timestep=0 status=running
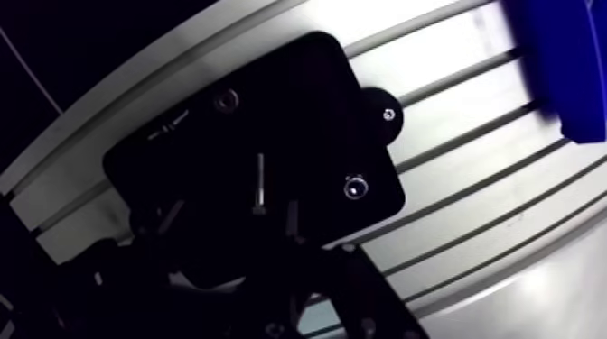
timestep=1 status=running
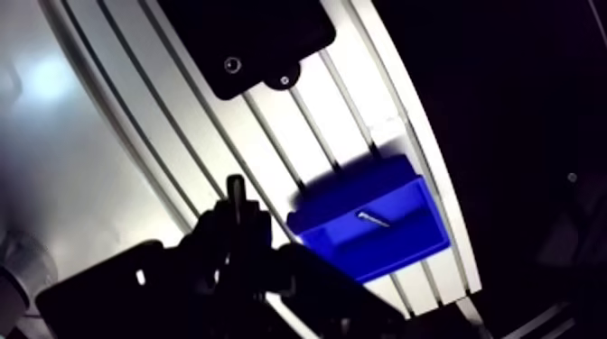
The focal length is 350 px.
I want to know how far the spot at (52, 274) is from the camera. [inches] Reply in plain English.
I'd say 20.2 in.
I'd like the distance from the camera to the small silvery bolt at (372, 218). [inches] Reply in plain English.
It's roughly 16.9 in from the lens.
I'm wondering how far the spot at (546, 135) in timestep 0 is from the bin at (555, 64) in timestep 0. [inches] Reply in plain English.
It comes to 3.0 in.
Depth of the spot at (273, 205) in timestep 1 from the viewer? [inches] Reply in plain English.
It's roughly 17.8 in from the lens.
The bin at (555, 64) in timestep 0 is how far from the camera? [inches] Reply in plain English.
Approximately 7.9 in.
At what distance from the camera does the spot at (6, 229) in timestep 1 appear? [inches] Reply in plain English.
The spot at (6, 229) in timestep 1 sits about 19.8 in away.
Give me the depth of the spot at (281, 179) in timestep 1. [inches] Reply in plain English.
I'd estimate 16.9 in.
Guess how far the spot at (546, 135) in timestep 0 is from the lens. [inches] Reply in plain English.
Maybe 10.0 in.
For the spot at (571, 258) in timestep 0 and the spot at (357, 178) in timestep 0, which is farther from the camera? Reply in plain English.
My answer is the spot at (571, 258) in timestep 0.
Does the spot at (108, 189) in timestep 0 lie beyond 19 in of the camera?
No
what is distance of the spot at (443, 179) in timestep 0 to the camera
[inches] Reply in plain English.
The spot at (443, 179) in timestep 0 sits about 10.7 in away.
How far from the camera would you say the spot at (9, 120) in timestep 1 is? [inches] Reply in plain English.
Around 16.0 in.
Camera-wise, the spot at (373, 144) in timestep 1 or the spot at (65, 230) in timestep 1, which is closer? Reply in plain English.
The spot at (373, 144) in timestep 1, it seems.
